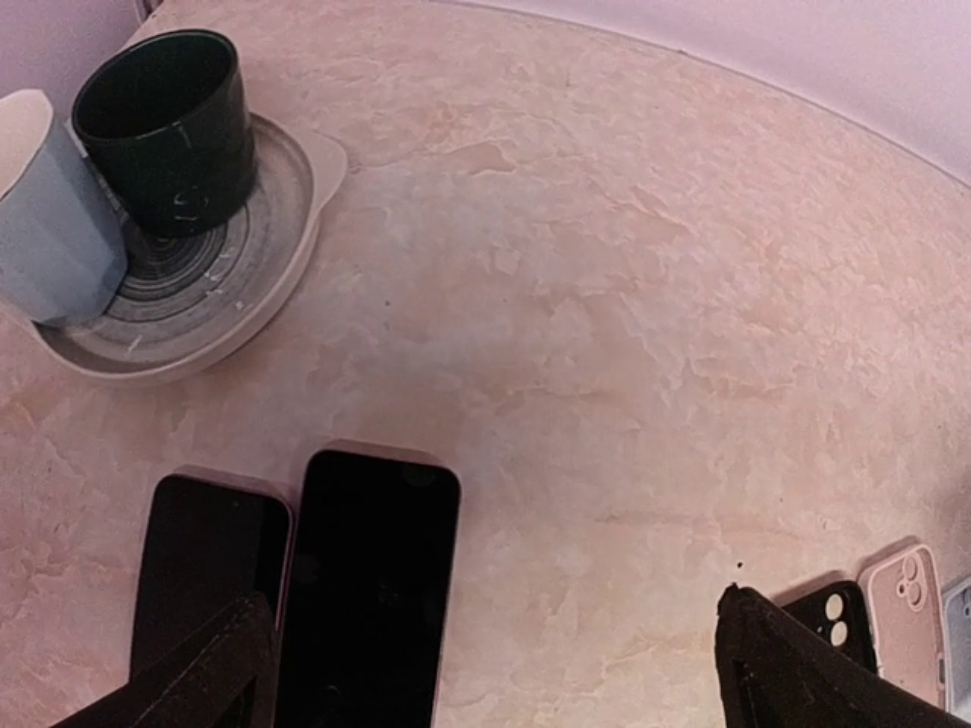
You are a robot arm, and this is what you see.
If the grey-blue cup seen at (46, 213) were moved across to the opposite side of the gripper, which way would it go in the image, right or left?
right
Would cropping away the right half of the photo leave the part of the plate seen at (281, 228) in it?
yes
